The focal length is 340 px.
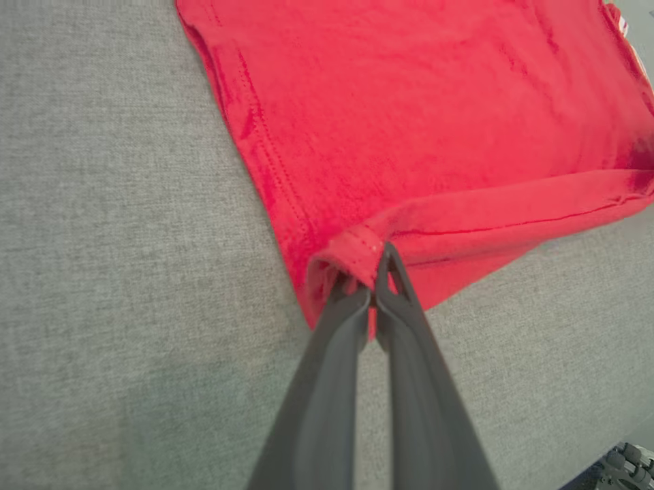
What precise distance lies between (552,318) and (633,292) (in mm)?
88

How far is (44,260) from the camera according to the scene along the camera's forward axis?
0.12m

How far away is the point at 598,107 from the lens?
0.761ft

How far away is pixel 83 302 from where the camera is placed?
12.1 centimetres

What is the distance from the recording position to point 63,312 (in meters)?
0.12

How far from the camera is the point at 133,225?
0.13 m

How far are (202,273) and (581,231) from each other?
227 mm

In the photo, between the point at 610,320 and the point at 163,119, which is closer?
the point at 163,119

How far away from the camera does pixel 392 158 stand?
0.17 metres

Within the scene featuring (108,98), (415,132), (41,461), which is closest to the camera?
(41,461)

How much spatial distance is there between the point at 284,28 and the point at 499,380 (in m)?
0.21

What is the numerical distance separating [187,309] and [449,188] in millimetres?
140

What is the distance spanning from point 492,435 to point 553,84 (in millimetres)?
241

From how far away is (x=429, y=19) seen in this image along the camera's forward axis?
0.665 feet

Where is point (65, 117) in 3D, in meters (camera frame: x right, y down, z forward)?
(-0.100, -0.049, 0.133)

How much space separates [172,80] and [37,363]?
0.389 ft

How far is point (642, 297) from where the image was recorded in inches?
8.28

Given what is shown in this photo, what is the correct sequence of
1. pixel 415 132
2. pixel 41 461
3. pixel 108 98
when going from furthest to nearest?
pixel 415 132 > pixel 108 98 > pixel 41 461

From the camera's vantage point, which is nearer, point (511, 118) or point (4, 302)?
point (4, 302)

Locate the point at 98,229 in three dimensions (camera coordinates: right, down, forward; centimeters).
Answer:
(-8.2, -0.6, 12.7)

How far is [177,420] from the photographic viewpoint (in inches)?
4.85

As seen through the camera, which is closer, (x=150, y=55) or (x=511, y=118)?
(x=150, y=55)

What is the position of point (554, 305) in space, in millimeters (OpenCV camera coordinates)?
(135, 36, 184)
